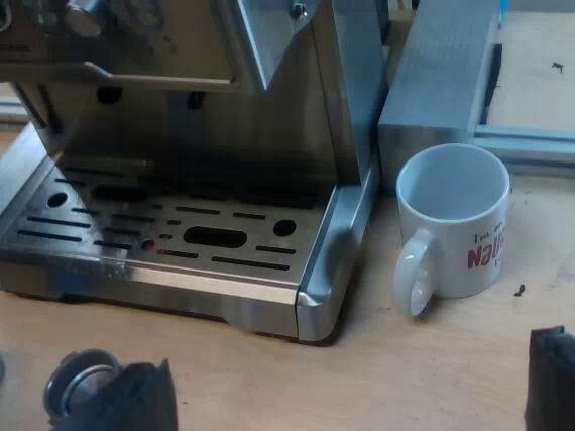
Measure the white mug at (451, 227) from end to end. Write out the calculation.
True size ≈ 12.0 cm
Edges: (449, 297), (454, 145)
Size in pixels = √((454 − 449)² + (297 − 145)²) = 152 px
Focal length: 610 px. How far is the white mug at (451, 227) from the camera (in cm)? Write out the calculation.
Distance = focal length × true size ÷ size in pixels = 610 × 12.0 ÷ 152 = 48.2 cm
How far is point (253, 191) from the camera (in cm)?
53.3
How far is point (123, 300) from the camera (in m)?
0.519
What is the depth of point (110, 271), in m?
0.505
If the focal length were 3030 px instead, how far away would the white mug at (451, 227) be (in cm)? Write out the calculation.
Distance = focal length × true size ÷ size in pixels = 3030 × 12.0 ÷ 152 = 239.2 cm
